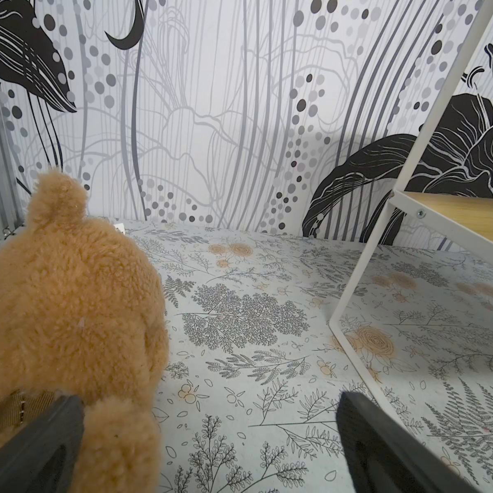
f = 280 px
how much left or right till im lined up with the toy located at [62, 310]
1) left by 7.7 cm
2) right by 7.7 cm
1)
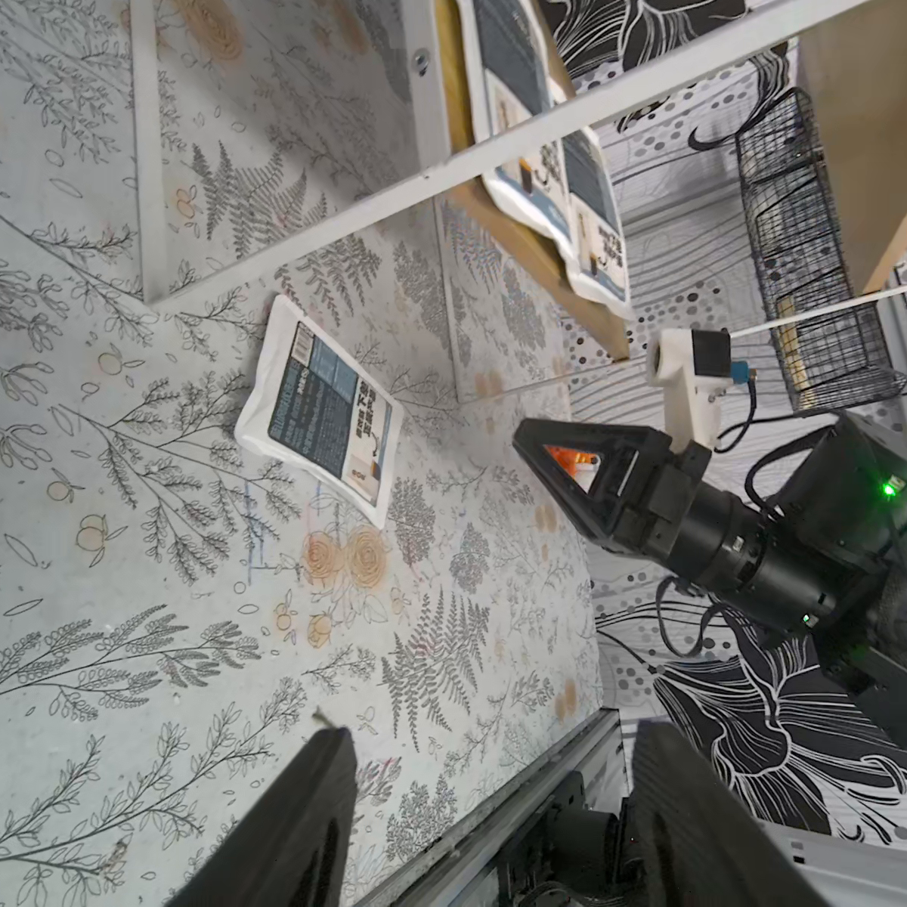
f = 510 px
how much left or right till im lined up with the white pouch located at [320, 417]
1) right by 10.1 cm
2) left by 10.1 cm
2)
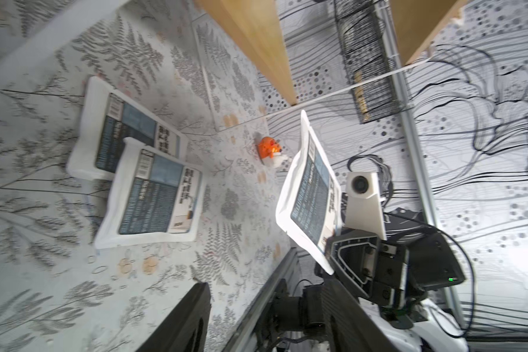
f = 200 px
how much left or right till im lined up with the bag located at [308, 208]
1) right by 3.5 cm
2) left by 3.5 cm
1)
